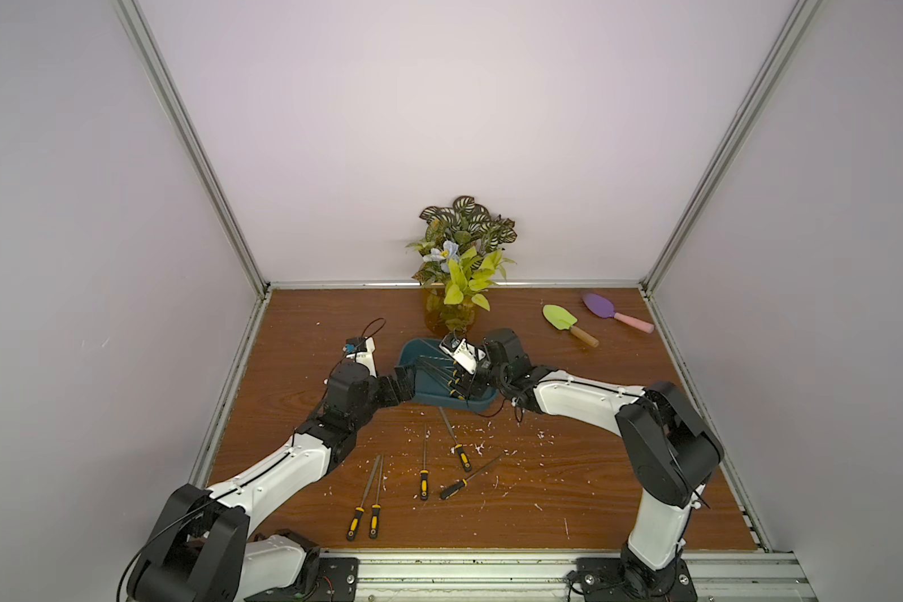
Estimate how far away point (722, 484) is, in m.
0.88
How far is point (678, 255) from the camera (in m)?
1.15
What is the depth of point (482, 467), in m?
0.89
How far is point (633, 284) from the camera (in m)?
1.29
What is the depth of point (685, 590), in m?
0.74
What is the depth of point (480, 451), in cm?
91.1
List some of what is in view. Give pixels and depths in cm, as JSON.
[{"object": "long file yellow handle", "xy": [354, 529], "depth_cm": 80.0}, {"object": "aluminium rail", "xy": [464, 583], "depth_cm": 76.4}, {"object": "green trowel wooden handle", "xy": [559, 316], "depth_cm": 116.6}, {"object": "teal plastic storage box", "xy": [432, 369], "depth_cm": 104.2}, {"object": "amber glass vase", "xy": [452, 319], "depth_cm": 111.4}, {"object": "purple trowel pink handle", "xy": [595, 303], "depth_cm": 118.9}]
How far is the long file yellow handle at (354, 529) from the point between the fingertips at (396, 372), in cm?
31.7
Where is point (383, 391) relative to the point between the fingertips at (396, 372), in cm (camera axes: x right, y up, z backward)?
-1.7, -2.5, 9.8
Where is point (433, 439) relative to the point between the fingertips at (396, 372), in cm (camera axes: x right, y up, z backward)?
7.7, -16.0, -5.8
